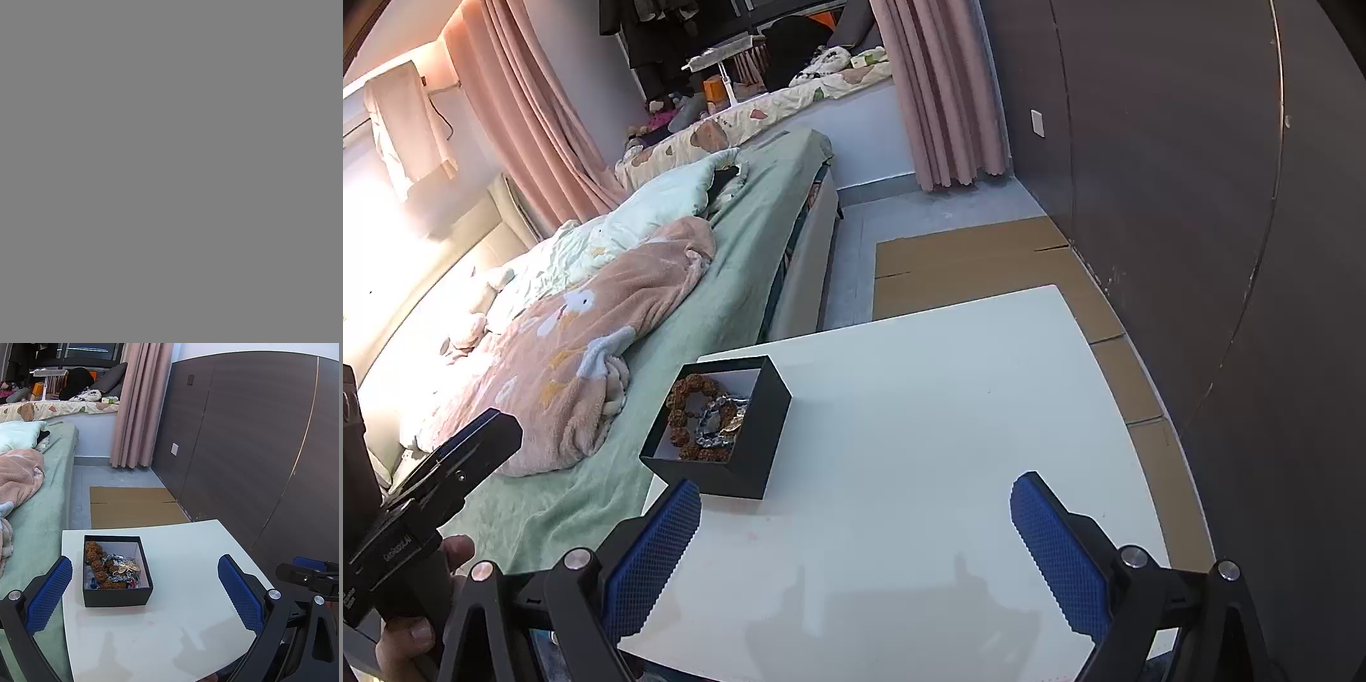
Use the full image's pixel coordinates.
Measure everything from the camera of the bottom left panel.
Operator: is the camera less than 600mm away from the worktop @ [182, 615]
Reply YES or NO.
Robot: YES
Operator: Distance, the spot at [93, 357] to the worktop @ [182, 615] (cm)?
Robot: 284.5cm
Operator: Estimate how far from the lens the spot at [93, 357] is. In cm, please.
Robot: 165.4cm
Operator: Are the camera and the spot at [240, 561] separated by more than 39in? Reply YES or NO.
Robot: NO
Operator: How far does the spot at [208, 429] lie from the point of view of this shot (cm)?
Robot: 108.2cm
